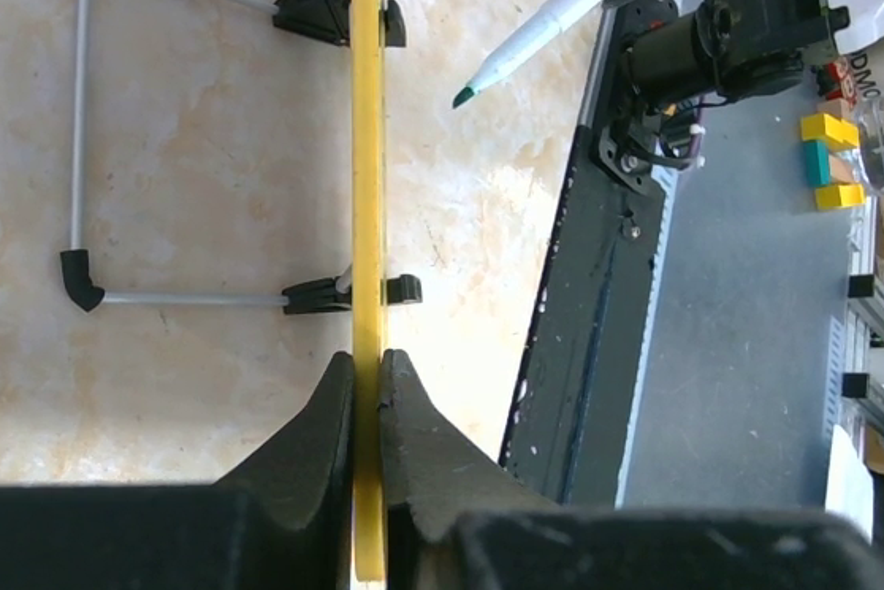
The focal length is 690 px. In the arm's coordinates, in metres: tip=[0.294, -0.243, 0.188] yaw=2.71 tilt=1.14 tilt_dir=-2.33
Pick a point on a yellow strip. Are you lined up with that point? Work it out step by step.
Yellow strip: at (371, 351)
Spot straight below the gripper: (131, 379)
Offset right in the picture ≈ -0.009 m (measured parallel to the ground, though from here the point appears right of the landing spot)
Offset up in the picture ≈ 0.003 m
Picture right, in the arm's axes = (cos(yaw), sin(yaw)) = (cos(2.71), sin(2.71)) = (-0.908, 0.418)
Picture up, in the arm's axes = (-sin(yaw), cos(yaw)) = (-0.418, -0.908)
Move = offset right × picture right + offset up × picture up = -0.009 × (-0.908, 0.418) + 0.003 × (-0.418, -0.908) = (0.007, -0.006) m
Goal = tip + move = (0.294, -0.243) + (0.007, -0.006) = (0.301, -0.249) m
Distance to move = √(0.007² + (-0.006)²) = 0.009 m
Lined up (within 0.02 m)? 0.009 < 0.02, so yes
